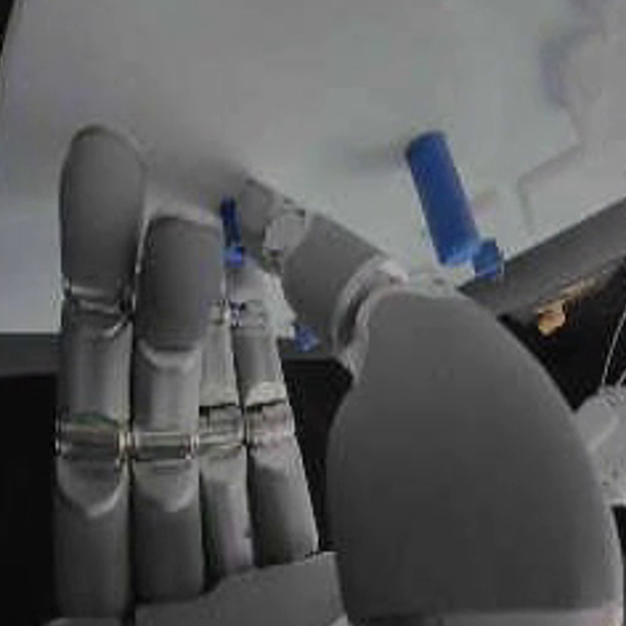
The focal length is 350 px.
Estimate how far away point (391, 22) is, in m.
0.08
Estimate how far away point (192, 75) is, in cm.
7.8
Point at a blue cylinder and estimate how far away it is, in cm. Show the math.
Location: (444, 200)
Endpoints: (422, 137), (463, 261)
Size in the image = sqrt((463 - 422)^2 + (261 - 137)^2) = 131 px
True size: about 4.0 cm
Distance = focal length * true size / size in the image = 350 * 4.0 / 131 = 10.7 cm
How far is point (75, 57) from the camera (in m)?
0.06
